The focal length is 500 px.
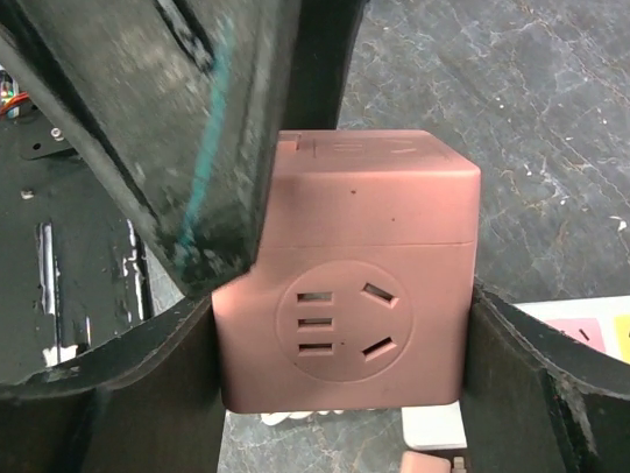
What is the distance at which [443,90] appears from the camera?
0.39m

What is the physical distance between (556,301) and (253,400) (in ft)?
0.88

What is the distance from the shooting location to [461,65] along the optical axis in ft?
1.31

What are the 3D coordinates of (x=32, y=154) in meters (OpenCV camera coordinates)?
(-0.225, -0.066, 0.415)

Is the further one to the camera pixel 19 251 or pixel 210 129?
pixel 19 251

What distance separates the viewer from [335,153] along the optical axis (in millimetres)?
120

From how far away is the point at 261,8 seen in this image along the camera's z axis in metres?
0.07

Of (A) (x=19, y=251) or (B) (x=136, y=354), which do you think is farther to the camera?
(A) (x=19, y=251)

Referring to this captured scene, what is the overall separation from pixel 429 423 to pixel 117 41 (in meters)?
0.26

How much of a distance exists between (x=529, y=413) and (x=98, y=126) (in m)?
0.08

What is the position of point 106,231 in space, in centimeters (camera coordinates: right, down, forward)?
(-15.5, -0.4, 38.9)

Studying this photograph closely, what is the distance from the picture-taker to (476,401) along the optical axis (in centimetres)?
11.4

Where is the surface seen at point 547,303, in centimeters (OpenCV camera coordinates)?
(14.1, 4.0, 29.5)

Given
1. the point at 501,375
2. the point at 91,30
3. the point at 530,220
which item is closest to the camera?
the point at 91,30

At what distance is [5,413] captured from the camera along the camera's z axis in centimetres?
4.9

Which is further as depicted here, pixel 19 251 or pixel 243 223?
pixel 19 251

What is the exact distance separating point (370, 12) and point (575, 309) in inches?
11.73

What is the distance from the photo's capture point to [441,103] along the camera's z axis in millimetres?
389

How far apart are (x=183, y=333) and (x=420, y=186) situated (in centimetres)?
5.5

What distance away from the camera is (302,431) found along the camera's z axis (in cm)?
31.9

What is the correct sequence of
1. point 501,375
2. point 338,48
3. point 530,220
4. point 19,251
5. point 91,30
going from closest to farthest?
point 91,30
point 501,375
point 338,48
point 530,220
point 19,251

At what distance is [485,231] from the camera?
347 millimetres

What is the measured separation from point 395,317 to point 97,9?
8.1cm
